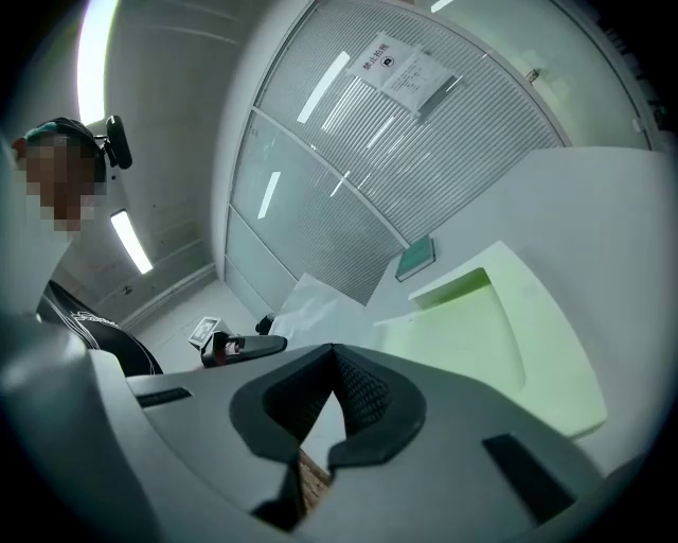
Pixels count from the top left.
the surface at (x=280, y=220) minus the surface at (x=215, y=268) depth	-1.5 m.
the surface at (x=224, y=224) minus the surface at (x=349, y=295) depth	0.4 m.
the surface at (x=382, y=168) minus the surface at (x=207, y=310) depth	-1.9 m.
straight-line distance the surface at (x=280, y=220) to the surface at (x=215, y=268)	2.6 m.
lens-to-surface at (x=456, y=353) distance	0.2 m.
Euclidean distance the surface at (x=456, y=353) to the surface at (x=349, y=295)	1.2 m.
